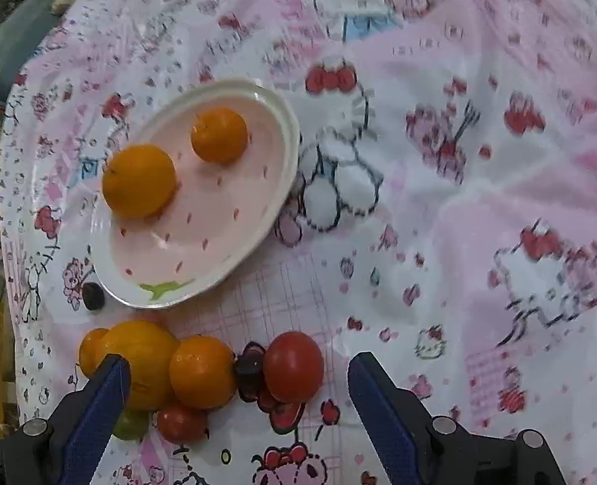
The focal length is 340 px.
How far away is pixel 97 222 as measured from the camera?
26.6cm

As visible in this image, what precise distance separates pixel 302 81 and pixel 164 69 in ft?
0.591

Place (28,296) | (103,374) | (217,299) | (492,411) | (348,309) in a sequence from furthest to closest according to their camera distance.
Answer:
1. (28,296)
2. (217,299)
3. (348,309)
4. (492,411)
5. (103,374)

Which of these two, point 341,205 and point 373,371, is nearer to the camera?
point 373,371

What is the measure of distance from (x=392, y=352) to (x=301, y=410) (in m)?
0.058

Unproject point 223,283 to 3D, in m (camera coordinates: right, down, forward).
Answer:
(-0.048, 0.027, 0.215)

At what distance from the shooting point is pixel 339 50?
0.235 meters

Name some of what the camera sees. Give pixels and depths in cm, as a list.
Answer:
- dark plum [93, 297]: 24.7 cm
- pink plate [153, 261]: 24.8 cm
- red tomato [292, 366]: 16.0 cm
- small tomato [182, 423]: 17.2 cm
- small mandarin [219, 135]: 23.5 cm

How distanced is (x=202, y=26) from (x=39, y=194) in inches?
11.09

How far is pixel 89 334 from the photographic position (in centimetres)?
21.9

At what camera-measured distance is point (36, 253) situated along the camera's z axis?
0.937ft

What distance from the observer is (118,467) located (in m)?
0.188

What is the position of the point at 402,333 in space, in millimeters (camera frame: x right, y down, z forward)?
(53, 44, 161)

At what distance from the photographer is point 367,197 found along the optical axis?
189 millimetres

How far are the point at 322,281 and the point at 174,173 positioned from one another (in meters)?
0.154

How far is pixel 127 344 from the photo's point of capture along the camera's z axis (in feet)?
0.599

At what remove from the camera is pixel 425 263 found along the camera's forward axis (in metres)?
0.170

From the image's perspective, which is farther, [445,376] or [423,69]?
[423,69]
